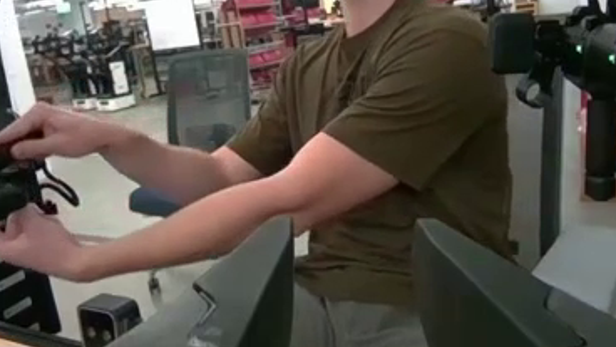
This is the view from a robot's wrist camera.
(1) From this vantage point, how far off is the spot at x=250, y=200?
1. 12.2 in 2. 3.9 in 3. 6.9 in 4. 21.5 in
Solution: 4
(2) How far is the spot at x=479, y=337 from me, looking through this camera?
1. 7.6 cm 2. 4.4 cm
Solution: 1
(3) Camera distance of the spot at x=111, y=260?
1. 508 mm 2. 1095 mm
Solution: 1
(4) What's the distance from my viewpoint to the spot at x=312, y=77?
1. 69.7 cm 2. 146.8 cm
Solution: 1
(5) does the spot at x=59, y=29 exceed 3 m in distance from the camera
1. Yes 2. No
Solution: 1
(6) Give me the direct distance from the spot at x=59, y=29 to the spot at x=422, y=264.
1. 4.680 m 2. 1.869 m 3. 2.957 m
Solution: 1
